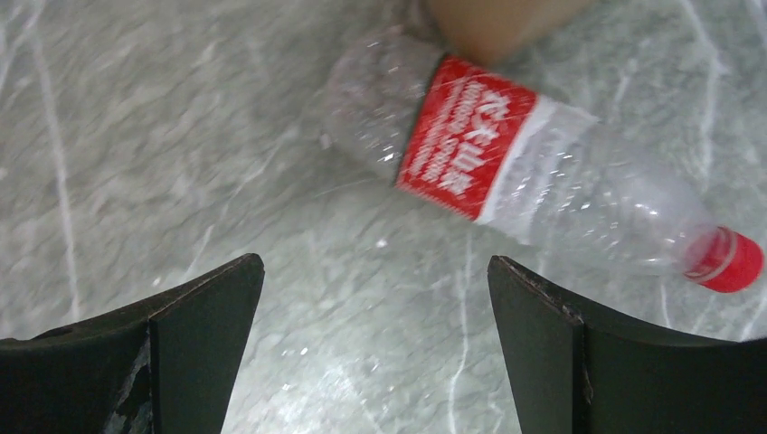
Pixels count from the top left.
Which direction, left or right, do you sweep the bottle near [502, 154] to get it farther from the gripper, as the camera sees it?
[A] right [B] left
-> [A]
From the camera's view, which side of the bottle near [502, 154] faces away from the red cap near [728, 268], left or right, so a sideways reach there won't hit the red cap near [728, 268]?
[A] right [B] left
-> [B]
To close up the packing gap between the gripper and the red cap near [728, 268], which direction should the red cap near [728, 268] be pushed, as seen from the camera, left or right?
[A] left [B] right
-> [A]
